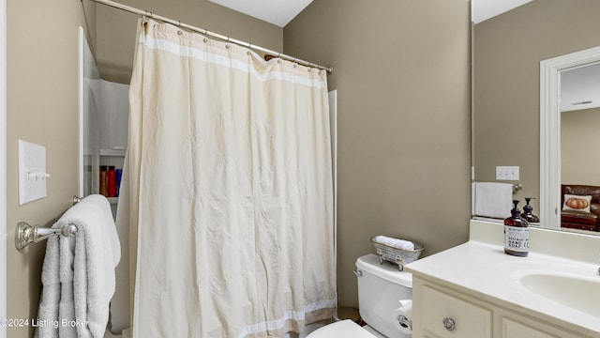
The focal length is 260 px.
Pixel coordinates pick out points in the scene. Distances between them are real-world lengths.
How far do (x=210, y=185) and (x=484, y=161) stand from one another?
138 centimetres

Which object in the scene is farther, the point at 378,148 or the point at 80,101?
the point at 378,148

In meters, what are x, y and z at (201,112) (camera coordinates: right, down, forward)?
(-0.54, -0.31, 1.42)

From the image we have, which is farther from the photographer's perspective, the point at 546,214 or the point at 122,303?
the point at 122,303

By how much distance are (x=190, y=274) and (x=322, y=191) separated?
1.00 m

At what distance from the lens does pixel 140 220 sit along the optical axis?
126cm

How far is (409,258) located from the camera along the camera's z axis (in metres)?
1.34

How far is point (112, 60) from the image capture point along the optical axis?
5.81 ft

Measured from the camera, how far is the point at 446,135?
1.34m

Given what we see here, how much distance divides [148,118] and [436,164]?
4.91 ft

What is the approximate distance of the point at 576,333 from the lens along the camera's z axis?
0.58m

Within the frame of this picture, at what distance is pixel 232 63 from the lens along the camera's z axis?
5.13 ft

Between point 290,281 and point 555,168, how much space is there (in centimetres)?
149

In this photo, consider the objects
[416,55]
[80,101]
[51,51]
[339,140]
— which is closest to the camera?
[51,51]

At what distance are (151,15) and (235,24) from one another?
3.62ft

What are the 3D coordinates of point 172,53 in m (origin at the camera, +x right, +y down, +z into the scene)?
(-0.66, -0.60, 1.36)

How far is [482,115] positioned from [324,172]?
101 cm

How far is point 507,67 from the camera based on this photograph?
1.15 meters

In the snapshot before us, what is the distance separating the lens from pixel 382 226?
1.64 meters

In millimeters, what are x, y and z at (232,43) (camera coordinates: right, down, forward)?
(-434, -799, 1665)

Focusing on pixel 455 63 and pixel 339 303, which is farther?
pixel 339 303

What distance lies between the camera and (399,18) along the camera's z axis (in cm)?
155

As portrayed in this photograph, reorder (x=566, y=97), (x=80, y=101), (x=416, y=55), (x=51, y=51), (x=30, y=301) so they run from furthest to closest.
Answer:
(x=416, y=55) > (x=80, y=101) > (x=566, y=97) > (x=51, y=51) > (x=30, y=301)
